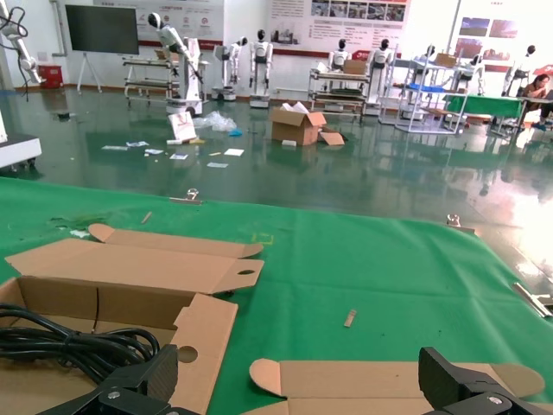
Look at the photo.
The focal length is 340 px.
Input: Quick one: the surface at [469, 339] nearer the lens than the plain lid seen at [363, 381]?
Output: no
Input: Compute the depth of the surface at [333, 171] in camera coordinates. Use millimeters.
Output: 3363 millimetres
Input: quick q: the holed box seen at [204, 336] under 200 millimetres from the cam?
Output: no
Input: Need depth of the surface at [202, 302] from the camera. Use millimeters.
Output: 374 millimetres
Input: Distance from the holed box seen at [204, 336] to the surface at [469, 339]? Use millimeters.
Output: 331 millimetres
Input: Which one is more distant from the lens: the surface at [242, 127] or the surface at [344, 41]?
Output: the surface at [344, 41]
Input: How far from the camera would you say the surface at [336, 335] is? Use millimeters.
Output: 422 millimetres
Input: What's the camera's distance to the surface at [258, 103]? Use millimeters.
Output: 5889 millimetres
